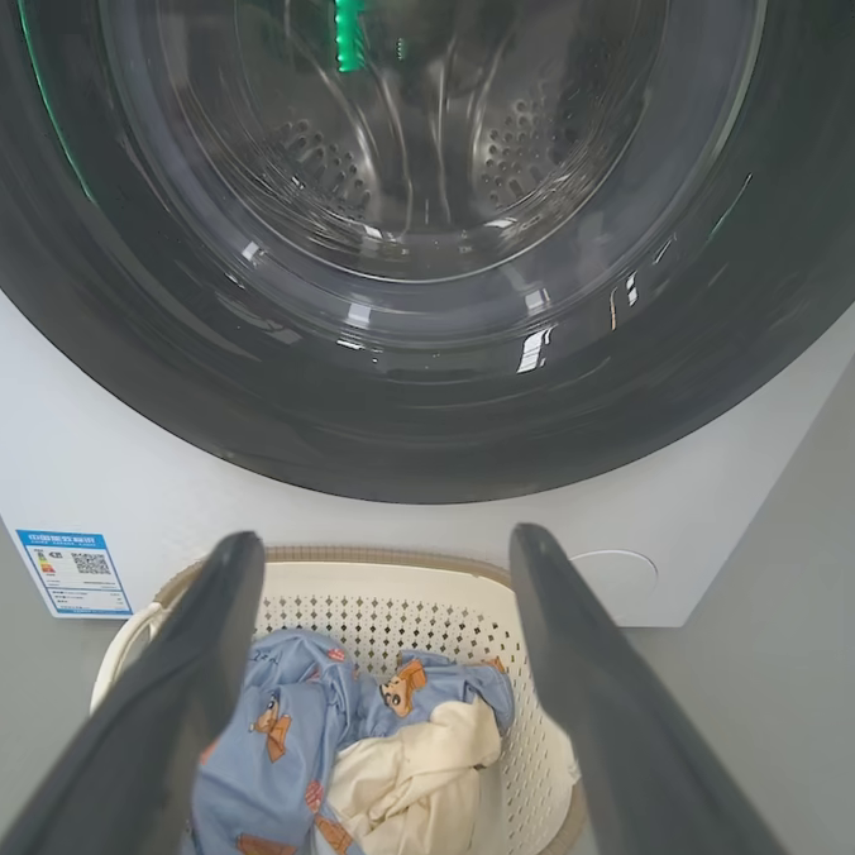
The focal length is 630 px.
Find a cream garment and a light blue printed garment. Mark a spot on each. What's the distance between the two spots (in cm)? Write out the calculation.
Cream garment: at (401, 794), depth: about 40.3 cm
Light blue printed garment: at (272, 754), depth: about 41.1 cm
Gap in the image plane: about 8.8 cm
Depth gap = 41.1 - 40.3 = 0.8 cm
Straight-line distance = sqrt(gap in the image plane^2 + depth gap^2) = sqrt(8.8^2 + 0.8^2) = 8.8 cm
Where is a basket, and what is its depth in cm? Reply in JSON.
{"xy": [390, 598], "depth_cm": 49.8}
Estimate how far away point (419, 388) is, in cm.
36.8
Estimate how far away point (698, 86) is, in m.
0.298
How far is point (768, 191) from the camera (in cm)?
29.2
